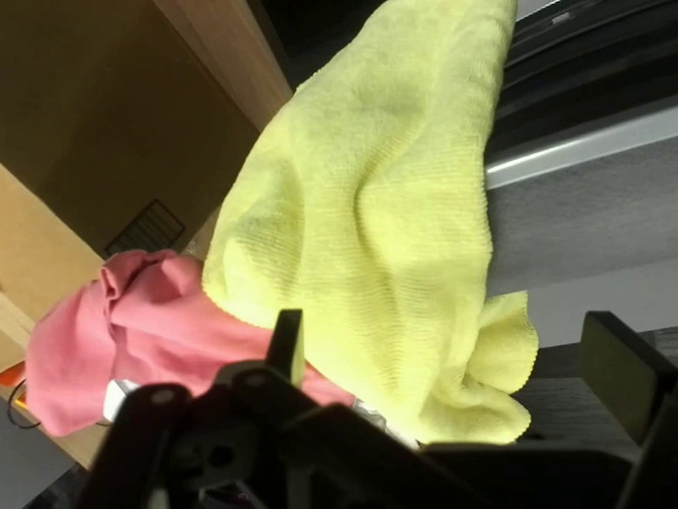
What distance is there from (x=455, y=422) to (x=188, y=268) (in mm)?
154

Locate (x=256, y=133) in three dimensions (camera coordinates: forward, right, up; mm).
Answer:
(614, -98, 142)

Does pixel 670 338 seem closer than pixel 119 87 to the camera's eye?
No

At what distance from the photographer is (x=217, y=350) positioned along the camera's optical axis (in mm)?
238

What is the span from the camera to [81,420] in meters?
0.284

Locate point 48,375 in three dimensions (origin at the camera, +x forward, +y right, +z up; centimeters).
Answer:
(26.1, -14.5, -6.0)

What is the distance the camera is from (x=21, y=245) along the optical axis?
0.432 metres

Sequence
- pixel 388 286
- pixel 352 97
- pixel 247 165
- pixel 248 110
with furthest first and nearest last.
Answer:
pixel 248 110, pixel 247 165, pixel 352 97, pixel 388 286

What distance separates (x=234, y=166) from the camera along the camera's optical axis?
56.9 centimetres

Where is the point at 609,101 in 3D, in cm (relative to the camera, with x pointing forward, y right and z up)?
(50.1, 26.3, 14.9)

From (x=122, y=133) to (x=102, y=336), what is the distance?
26.2 centimetres

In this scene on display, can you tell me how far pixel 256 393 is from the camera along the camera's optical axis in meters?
0.110

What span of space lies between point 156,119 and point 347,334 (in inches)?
15.27

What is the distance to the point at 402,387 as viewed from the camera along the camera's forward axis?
211 millimetres

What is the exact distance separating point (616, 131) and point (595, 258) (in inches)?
1.91

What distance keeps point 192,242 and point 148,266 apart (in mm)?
256

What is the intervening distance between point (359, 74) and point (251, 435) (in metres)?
0.177

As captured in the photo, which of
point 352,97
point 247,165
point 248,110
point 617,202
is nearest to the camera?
point 617,202

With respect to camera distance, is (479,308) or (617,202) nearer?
(617,202)

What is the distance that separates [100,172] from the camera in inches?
17.13

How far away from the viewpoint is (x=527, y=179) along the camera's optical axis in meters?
0.167

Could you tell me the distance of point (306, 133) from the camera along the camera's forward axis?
0.723 feet

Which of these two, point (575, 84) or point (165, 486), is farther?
point (575, 84)
